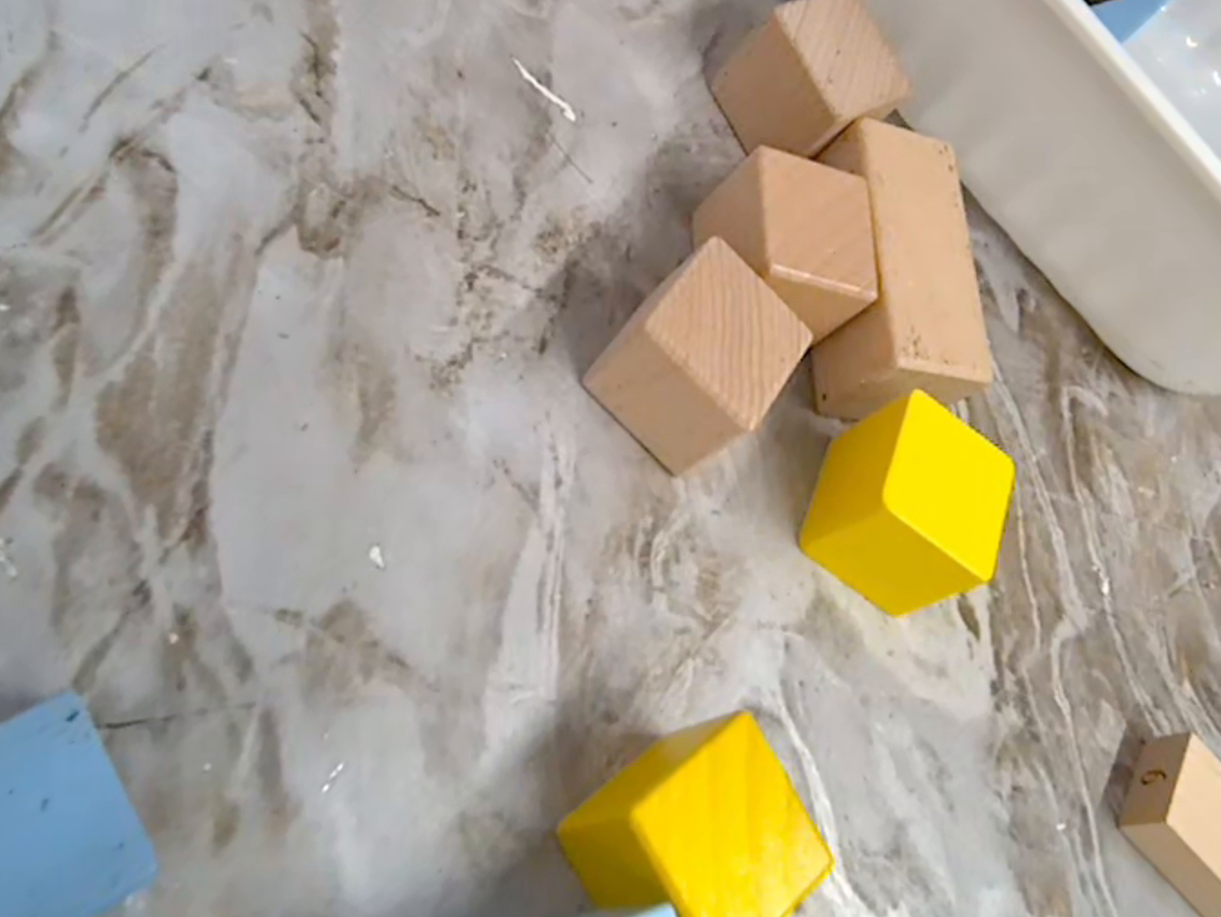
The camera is 21cm above the table.
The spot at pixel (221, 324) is 0cm above the table.
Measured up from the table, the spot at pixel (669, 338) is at 3cm.
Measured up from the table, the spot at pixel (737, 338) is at 3cm.
